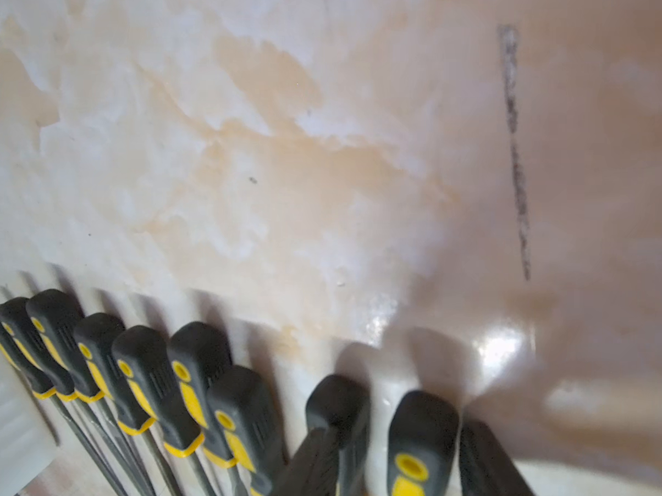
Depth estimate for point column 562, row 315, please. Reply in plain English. The z-distance from the camera to point column 562, row 315 is 6.7 cm.
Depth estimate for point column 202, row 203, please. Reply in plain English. The z-distance from the camera to point column 202, row 203 is 11.7 cm.
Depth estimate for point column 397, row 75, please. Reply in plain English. The z-distance from the camera to point column 397, row 75 is 6.9 cm.
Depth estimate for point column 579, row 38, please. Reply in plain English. The z-distance from the camera to point column 579, row 38 is 5.0 cm.
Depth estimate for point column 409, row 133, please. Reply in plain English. The z-distance from the camera to point column 409, row 133 is 7.1 cm.
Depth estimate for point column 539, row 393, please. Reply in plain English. The z-distance from the camera to point column 539, row 393 is 7.7 cm.
